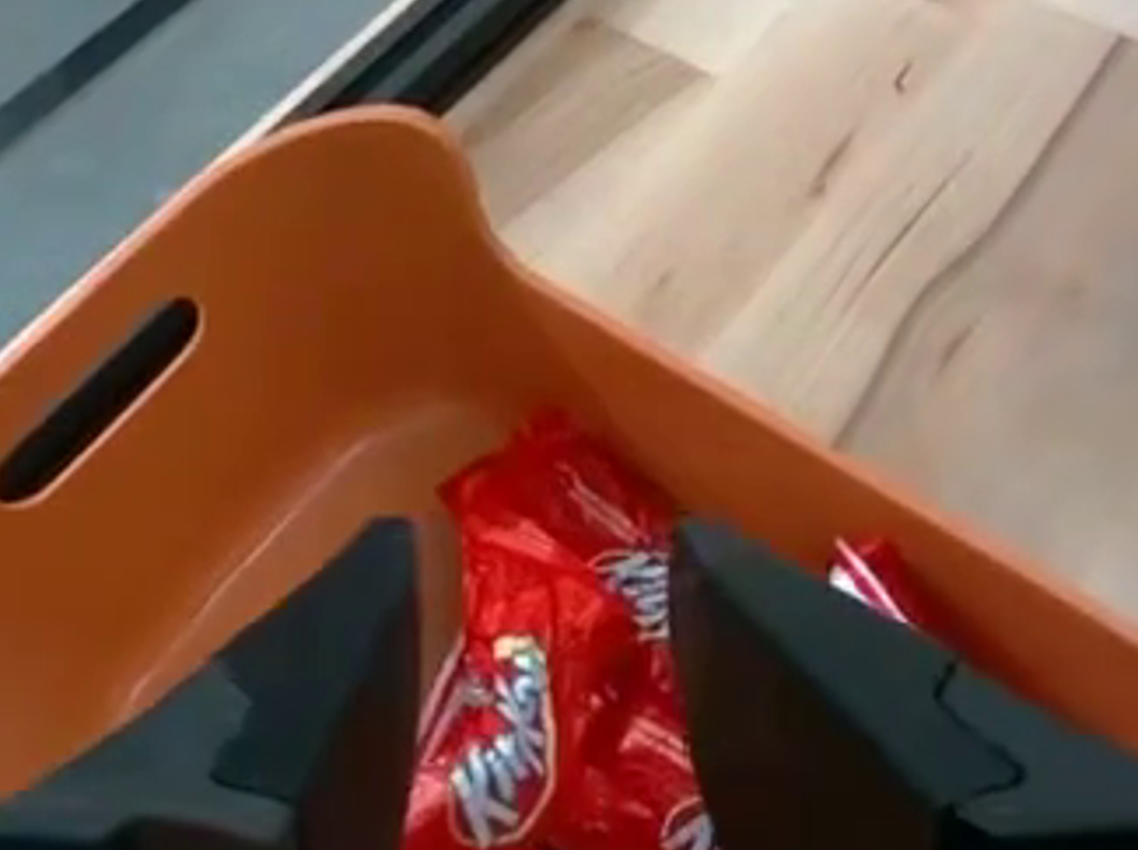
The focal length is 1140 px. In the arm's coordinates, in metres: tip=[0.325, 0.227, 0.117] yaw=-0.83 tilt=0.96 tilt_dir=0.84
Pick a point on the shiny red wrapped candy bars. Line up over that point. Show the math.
Shiny red wrapped candy bars: at (547, 725)
Where the gripper would land: (584, 792)
Error right in the image: about -0.005 m
Error up in the image: about 0.008 m
Image right, in the arm's axes = (cos(yaw), sin(yaw)) = (cos(-0.83), sin(-0.83)) = (0.675, -0.738)
Image up, in the arm's axes = (-sin(yaw), cos(yaw)) = (0.738, 0.675)
Move = error right * image right + error up * image up = -0.005 * (0.675, -0.738) + 0.008 * (0.738, 0.675) = (0.003, 0.009) m
Target = tip + move = (0.325, 0.227) + (0.003, 0.009) = (0.328, 0.236) m
Distance to move = sqrt(0.003^2 + 0.009^2) = 0.009 m
Lined up to begin with (within 0.02 m)? 0.009 < 0.02, so yes
